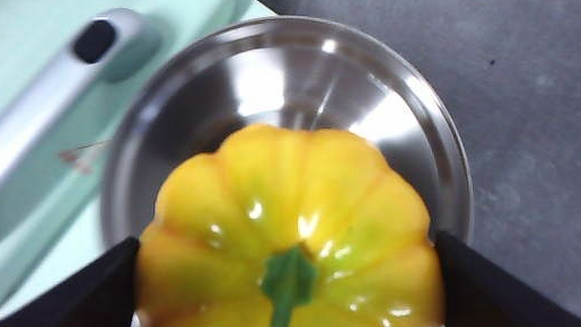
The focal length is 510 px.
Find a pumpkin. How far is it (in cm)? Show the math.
Position in the image: (292, 297)
Edge pixels: (137, 263), (438, 263)
Size in pixels = 438 - 137 = 301 px
True size ~ 6.6 cm
Depth = focal length * true size / size in pixels = 510 * 6.6 / 301 = 11.2 cm
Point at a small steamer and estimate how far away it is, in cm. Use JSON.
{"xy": [288, 91], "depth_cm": 23.4}
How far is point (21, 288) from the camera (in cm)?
27.9
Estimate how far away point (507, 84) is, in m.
0.38
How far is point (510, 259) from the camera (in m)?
0.35
